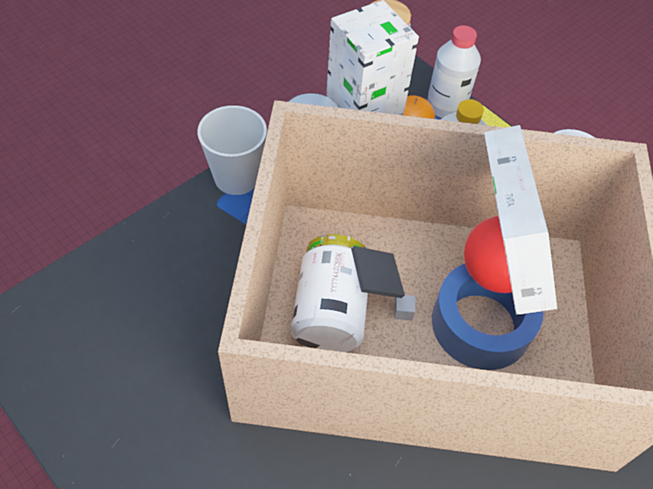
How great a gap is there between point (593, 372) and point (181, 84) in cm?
143.2

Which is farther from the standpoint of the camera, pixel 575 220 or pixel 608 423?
pixel 575 220

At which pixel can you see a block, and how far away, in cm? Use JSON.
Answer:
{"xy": [405, 308], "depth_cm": 78.7}

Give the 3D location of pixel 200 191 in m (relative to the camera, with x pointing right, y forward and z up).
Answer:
(-0.162, 0.897, 0.068)

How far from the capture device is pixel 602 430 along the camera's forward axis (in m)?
0.633

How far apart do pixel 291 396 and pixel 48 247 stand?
3.652ft

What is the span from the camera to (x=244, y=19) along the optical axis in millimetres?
2053

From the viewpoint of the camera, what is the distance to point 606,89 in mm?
1956

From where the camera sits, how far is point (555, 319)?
812 mm

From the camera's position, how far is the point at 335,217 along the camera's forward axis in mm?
880

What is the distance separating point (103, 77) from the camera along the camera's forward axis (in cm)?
189.1

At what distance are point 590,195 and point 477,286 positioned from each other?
166 mm

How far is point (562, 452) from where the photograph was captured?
2.271 ft

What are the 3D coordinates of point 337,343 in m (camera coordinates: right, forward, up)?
(0.012, 0.745, -0.106)

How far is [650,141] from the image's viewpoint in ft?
6.076

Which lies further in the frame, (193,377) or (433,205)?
(433,205)

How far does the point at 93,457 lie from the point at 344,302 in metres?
0.298

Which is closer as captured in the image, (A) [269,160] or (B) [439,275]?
(A) [269,160]
